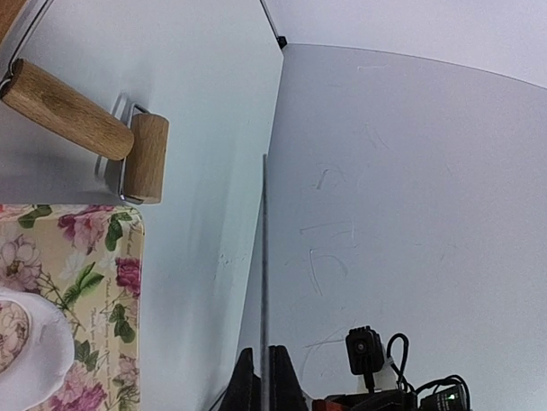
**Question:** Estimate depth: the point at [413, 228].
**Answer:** ~56.2 cm

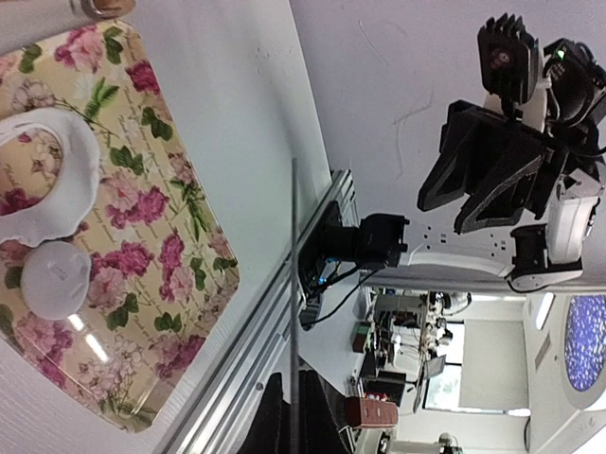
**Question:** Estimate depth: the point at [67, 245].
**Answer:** ~18.1 cm

